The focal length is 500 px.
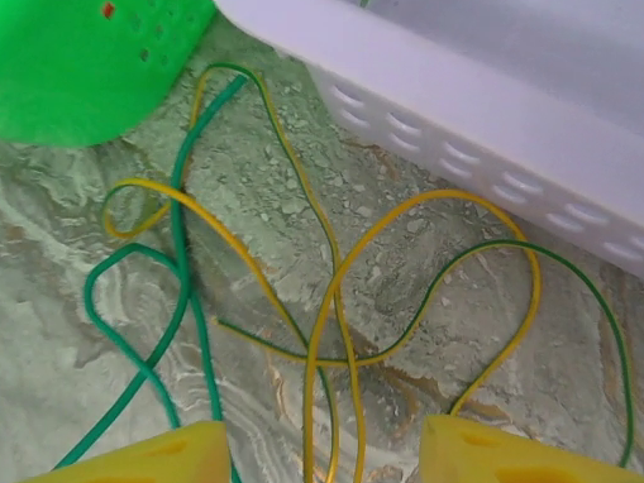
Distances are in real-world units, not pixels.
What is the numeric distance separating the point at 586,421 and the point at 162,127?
15.7 centimetres

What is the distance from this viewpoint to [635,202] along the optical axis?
0.211ft

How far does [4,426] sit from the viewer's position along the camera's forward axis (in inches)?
6.28

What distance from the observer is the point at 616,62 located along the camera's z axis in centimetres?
14.4

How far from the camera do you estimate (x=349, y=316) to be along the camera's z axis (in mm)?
148

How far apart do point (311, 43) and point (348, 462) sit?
11.7 centimetres

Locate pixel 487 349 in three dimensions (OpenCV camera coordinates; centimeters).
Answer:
(4.8, 3.1, 14.1)

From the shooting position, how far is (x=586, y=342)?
138 millimetres

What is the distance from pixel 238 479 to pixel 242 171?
3.74 inches

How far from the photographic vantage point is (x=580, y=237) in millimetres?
125

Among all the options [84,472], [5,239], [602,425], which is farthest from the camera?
[5,239]

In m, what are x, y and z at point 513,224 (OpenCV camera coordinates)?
(0.056, -0.005, 0.145)

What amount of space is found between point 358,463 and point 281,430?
25 mm

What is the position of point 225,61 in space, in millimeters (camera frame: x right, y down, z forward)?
(-32, -60, 165)

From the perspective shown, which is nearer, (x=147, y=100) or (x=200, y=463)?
(x=200, y=463)

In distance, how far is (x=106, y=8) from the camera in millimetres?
105

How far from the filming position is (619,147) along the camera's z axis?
64mm

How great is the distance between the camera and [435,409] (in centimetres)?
14.1

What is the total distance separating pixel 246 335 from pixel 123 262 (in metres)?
0.048

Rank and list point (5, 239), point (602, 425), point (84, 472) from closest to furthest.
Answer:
point (84, 472), point (602, 425), point (5, 239)

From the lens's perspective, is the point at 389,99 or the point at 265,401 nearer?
the point at 389,99

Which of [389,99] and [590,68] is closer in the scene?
[389,99]

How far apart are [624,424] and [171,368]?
0.132 meters
